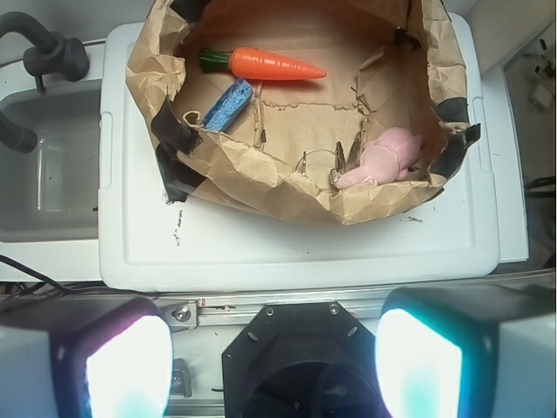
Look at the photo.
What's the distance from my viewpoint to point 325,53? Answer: 29.7 cm.
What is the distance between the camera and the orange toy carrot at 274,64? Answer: 27.6 cm.
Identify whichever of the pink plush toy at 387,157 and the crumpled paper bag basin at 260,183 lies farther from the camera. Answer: The pink plush toy.
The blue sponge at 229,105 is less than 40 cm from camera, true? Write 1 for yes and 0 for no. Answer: 1
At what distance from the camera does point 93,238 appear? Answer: 30.4 cm.
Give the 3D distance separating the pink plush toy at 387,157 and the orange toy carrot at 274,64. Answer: 14.0 cm.
